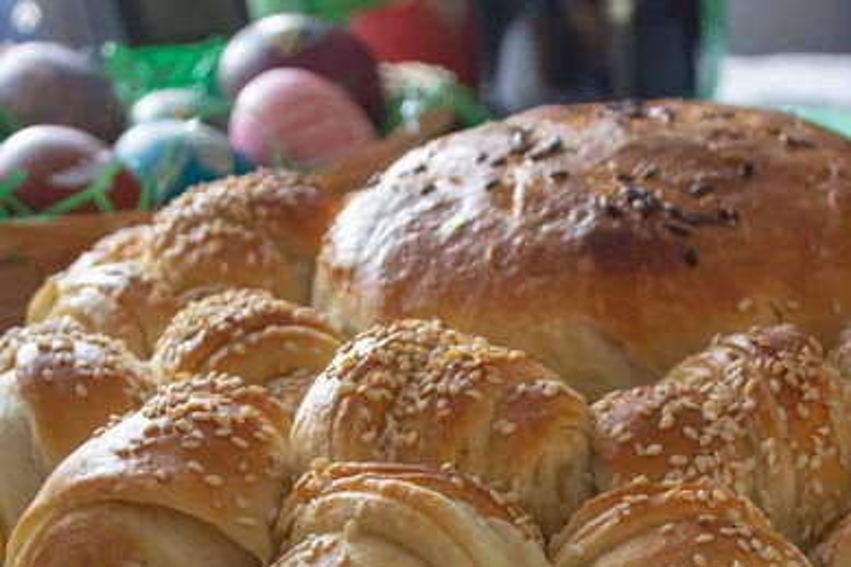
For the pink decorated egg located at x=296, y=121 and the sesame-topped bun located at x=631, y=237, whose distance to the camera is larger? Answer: pink decorated egg
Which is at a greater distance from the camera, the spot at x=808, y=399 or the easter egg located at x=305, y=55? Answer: easter egg located at x=305, y=55
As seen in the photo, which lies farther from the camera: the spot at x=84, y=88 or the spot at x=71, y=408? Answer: spot at x=84, y=88
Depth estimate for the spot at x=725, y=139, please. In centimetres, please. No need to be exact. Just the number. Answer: 65
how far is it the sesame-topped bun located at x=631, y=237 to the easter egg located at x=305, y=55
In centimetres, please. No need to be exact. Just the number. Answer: 30
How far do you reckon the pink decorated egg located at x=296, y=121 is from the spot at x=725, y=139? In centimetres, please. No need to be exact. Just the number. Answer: 23
